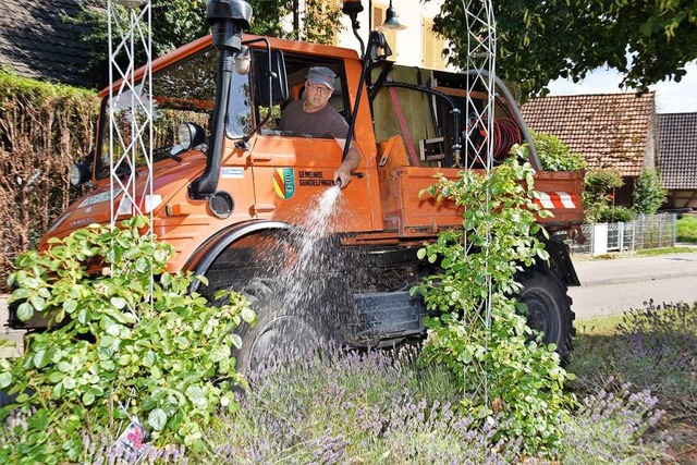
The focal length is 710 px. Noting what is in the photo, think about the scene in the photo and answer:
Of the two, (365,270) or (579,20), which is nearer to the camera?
(365,270)

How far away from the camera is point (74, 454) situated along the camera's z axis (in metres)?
2.65

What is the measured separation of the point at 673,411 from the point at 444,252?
219 cm

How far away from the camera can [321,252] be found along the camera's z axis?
4.89 meters

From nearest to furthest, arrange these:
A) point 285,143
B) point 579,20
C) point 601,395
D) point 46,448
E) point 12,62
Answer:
point 46,448, point 601,395, point 285,143, point 579,20, point 12,62

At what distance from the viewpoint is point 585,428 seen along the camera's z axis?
150 inches

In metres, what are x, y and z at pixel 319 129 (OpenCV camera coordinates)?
(-0.21, -0.75, 5.08)

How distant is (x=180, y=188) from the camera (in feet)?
14.2

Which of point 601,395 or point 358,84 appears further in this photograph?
point 358,84

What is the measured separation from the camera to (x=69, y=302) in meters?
2.58

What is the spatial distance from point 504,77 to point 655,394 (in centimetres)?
331

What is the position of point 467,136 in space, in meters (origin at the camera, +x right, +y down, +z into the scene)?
(0.72, -0.57, 4.23)

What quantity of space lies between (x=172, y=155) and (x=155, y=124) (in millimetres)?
623

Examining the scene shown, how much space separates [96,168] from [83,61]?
28.6 ft

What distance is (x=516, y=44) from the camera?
6.32m

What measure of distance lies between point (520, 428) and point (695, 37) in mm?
4189

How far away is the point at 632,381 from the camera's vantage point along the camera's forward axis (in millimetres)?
5039

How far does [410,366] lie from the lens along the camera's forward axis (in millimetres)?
4809

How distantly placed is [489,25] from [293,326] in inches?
85.4

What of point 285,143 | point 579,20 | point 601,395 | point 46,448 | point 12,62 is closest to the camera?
point 46,448

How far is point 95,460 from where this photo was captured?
272 centimetres

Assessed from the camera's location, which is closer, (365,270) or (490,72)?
(490,72)

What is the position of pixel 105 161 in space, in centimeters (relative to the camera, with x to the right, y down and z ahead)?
(-189, -55, 547)
